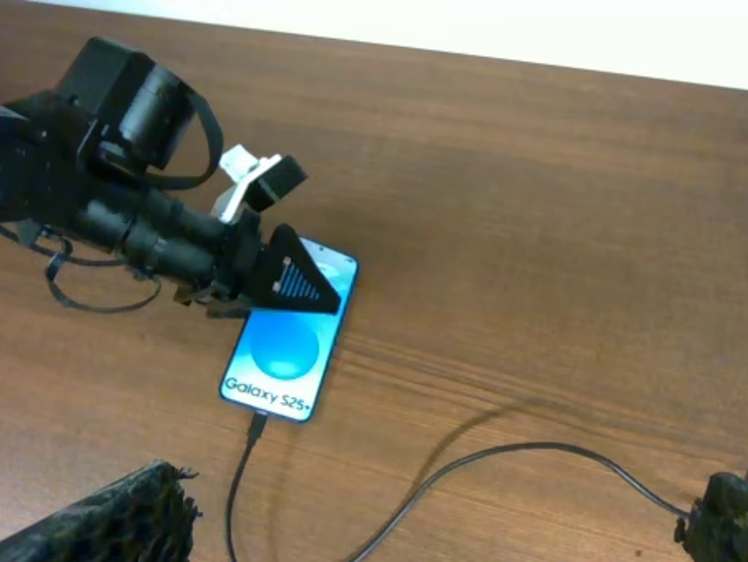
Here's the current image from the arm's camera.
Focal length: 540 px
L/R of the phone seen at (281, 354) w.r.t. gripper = left
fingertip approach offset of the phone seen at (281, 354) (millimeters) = 322
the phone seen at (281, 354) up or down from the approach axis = down
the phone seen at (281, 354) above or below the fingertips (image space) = above
